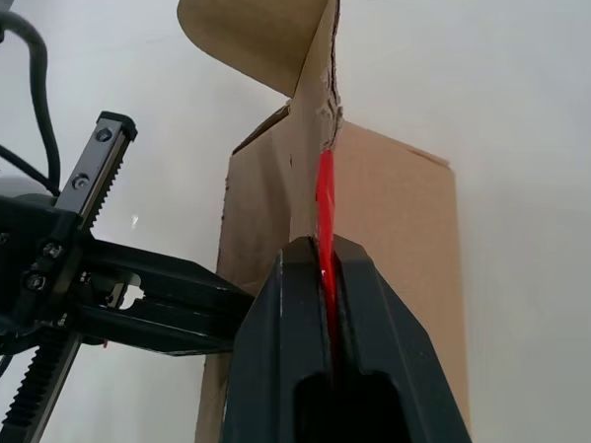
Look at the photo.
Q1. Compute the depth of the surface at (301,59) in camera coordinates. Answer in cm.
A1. approx. 13.0 cm

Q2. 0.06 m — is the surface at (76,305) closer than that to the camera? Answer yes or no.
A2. no

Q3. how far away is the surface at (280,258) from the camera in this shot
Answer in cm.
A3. approx. 7.5 cm

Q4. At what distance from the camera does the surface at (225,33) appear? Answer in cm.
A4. approx. 13.6 cm

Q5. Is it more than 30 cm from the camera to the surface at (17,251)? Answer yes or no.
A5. no

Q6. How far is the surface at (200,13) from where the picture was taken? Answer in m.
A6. approx. 0.134 m

